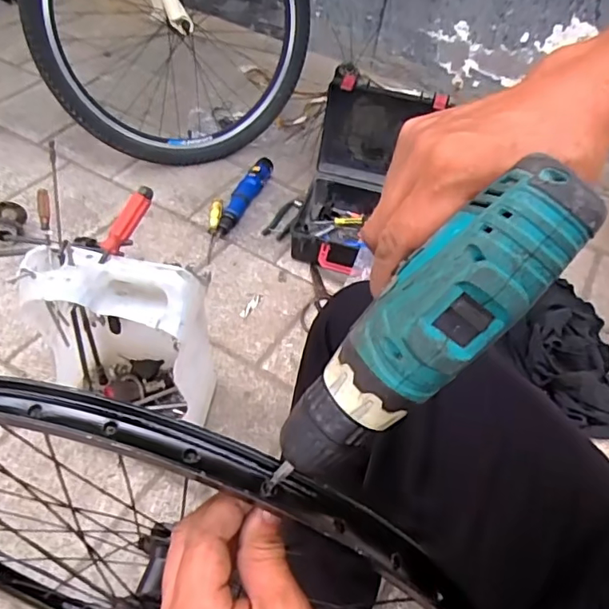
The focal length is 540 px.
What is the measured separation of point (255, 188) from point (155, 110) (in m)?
0.444

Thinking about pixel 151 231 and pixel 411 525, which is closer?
pixel 411 525

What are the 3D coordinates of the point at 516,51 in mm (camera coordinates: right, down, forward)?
(573, -683, 1448)

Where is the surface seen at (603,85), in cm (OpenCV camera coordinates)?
(14.7, -10.8, 26.3)

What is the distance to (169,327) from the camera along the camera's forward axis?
2.249 ft

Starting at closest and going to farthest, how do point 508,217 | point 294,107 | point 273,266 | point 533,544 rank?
point 508,217
point 533,544
point 273,266
point 294,107

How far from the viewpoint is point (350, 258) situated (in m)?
1.122

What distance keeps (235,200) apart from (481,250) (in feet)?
3.482

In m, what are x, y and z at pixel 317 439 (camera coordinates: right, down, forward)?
(0.007, 0.067, 0.267)

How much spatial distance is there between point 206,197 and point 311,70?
0.723 meters

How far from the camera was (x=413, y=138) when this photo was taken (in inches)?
11.30

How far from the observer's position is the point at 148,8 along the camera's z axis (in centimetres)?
113.0

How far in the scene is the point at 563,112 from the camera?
262 millimetres

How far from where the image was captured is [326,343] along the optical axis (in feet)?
1.642

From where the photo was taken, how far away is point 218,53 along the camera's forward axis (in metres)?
1.286

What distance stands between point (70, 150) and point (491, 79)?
1157mm

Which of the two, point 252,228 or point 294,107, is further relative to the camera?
point 294,107

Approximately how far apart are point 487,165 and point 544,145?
0.106ft

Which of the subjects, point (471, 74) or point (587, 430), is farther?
point (471, 74)

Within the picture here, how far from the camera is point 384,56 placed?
5.251 feet

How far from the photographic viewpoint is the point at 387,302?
0.812ft

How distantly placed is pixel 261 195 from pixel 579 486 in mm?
986

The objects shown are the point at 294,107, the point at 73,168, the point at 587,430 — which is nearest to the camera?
the point at 587,430
